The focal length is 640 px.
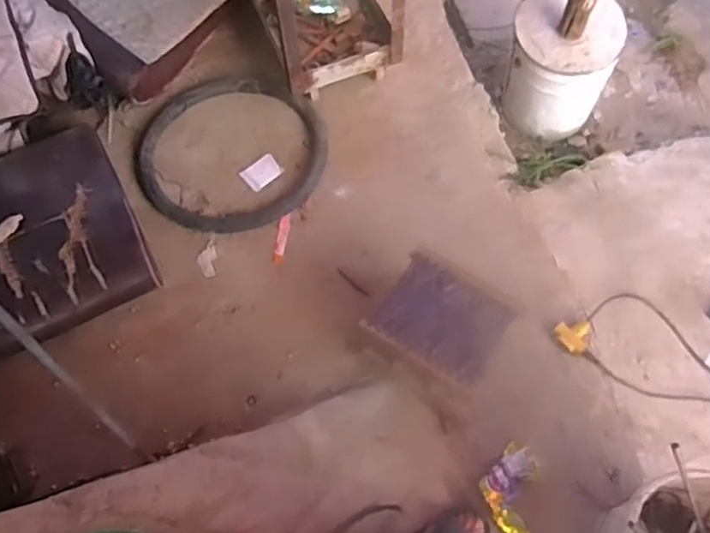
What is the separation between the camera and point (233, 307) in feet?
5.437

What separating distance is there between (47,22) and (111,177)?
0.467 metres

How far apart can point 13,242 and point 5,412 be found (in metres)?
0.408

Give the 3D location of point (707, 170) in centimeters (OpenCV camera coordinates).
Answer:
(103.2, -28.0, 182.0)

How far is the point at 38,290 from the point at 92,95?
0.616 metres

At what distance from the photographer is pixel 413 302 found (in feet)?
4.207

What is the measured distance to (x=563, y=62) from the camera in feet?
5.308

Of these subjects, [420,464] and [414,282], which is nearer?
[414,282]

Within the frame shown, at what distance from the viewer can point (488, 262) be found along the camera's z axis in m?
1.544

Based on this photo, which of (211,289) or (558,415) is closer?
(558,415)

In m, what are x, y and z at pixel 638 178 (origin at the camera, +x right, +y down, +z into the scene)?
(0.814, -0.252, 1.795)

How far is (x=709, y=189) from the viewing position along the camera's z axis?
70.57 inches

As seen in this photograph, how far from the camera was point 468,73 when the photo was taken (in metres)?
1.924

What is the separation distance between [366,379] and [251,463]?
12.11 inches

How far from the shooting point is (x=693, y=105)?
2.026 m

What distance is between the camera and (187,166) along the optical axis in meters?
1.836

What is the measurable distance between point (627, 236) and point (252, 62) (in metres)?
1.185

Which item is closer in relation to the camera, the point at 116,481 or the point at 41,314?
the point at 116,481

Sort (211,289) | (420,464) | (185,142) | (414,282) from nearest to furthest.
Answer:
(414,282) → (420,464) → (211,289) → (185,142)

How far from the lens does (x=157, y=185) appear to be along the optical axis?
179.9 cm

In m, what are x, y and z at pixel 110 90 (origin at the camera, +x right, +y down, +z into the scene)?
(-0.693, -0.500, 1.850)

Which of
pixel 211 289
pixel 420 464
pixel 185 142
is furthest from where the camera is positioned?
pixel 185 142

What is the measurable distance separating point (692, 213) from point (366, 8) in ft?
3.589
